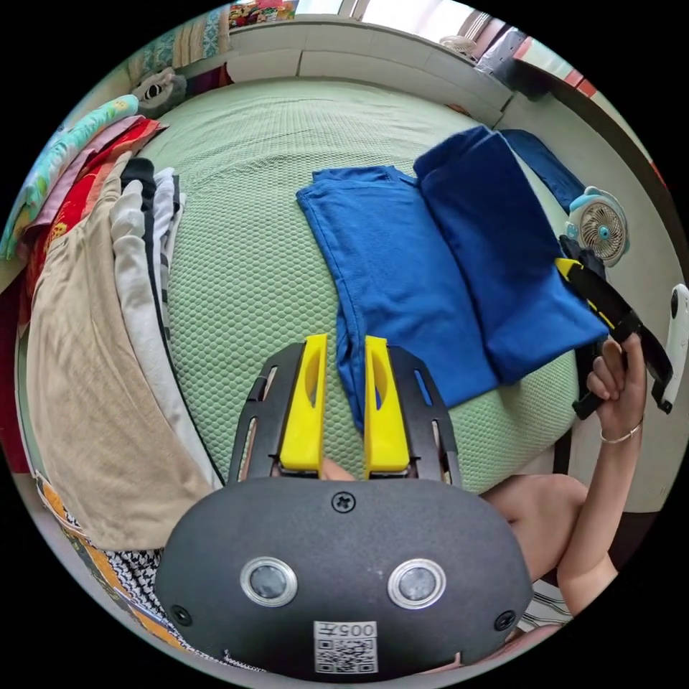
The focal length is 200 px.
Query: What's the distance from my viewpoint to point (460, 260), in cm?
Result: 22 centimetres
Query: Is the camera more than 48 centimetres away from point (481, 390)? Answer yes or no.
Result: no
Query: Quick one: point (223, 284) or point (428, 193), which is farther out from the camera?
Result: point (428, 193)
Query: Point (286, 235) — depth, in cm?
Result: 19 centimetres
